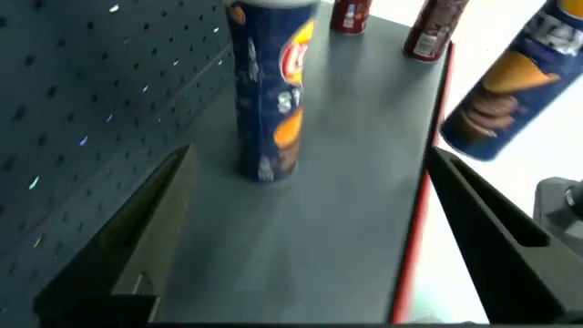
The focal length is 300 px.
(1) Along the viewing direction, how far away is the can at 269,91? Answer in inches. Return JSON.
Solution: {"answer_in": 8.8}
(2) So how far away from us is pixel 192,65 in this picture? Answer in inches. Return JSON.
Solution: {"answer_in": 14.0}
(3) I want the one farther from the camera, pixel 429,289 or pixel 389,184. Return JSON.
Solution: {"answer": "pixel 389,184"}
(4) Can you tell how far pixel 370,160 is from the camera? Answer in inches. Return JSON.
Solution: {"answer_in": 14.2}
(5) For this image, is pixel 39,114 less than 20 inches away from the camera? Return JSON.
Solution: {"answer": true}
